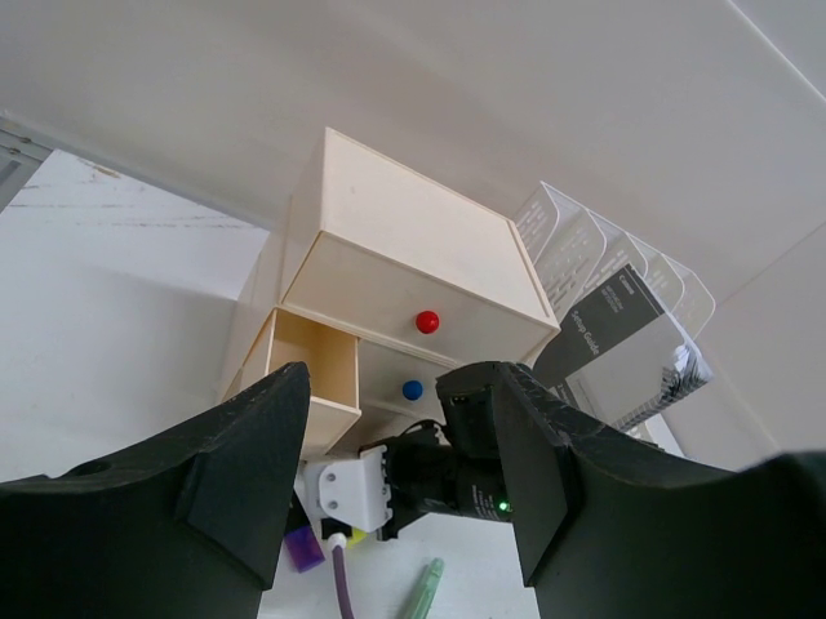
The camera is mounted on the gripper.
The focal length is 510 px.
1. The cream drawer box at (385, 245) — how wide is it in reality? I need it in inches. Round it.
10 in
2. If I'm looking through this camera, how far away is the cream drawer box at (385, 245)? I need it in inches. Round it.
15 in
